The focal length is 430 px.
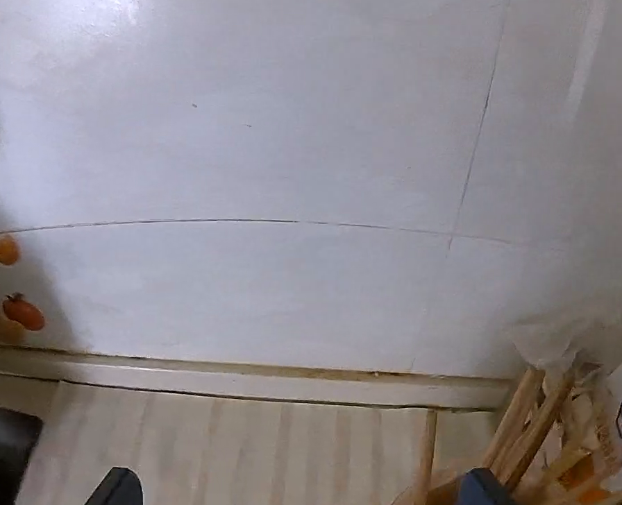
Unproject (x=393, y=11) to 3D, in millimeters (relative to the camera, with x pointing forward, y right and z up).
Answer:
(221, 49, 148)

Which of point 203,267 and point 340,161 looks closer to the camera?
point 340,161

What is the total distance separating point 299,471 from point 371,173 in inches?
11.91

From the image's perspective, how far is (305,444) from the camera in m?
0.42

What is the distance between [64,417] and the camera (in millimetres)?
425

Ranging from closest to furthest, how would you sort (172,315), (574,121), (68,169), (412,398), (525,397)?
1. (525,397)
2. (574,121)
3. (68,169)
4. (172,315)
5. (412,398)

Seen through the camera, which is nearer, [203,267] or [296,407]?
[203,267]

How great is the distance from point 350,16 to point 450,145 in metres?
0.11

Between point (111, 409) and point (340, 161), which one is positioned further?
point (111, 409)

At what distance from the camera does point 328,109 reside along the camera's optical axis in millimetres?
267

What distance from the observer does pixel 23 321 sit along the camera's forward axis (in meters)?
0.42

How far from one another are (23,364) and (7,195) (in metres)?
0.28

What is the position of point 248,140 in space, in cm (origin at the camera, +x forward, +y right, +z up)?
(28.5, -4.2, 7.9)

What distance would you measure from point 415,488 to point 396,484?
0.732ft

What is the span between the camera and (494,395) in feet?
1.43

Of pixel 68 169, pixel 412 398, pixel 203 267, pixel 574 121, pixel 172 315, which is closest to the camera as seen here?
pixel 574 121

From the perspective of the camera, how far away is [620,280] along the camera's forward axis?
328 millimetres

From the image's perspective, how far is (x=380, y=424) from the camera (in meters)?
0.44

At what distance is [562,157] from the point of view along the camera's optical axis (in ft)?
0.87

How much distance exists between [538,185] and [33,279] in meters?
0.48

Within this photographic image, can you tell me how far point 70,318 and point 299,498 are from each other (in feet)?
1.05

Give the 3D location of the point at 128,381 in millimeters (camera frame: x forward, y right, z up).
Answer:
(460, -223, -149)

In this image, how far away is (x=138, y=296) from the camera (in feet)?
1.28
